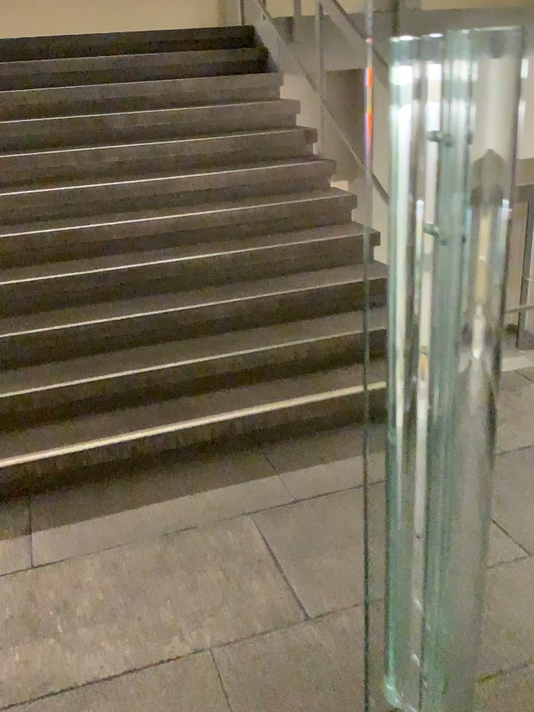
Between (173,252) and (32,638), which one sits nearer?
(32,638)

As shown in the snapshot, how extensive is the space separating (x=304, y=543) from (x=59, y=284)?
1.82m

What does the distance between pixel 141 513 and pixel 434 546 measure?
168cm

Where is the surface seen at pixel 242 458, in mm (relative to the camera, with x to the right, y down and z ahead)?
(-103, 423, 2885)

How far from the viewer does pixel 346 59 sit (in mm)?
4257

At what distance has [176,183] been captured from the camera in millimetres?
3961

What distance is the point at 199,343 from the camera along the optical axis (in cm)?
324

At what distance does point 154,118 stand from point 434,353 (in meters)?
3.83

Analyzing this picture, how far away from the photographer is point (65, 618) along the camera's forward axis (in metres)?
2.11

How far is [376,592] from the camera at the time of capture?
6.69 ft

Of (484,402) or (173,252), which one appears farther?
(173,252)

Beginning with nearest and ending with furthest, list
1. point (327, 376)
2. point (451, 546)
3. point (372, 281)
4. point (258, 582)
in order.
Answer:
point (451, 546) < point (258, 582) < point (327, 376) < point (372, 281)

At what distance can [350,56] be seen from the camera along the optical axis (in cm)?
423

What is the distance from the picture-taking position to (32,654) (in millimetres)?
1985

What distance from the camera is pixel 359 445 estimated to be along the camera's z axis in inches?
116

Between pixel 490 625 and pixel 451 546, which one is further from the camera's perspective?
pixel 490 625

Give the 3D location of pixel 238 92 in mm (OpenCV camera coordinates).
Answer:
(-193, -1814, 4732)

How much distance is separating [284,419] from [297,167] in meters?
1.88

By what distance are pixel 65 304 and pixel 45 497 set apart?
1027 mm

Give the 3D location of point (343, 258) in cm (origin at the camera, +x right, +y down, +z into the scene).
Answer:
(41, -52, 371)

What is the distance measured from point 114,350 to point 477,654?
1999 mm

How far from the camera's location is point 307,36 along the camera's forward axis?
4.36 metres

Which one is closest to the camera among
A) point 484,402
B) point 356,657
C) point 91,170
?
point 484,402
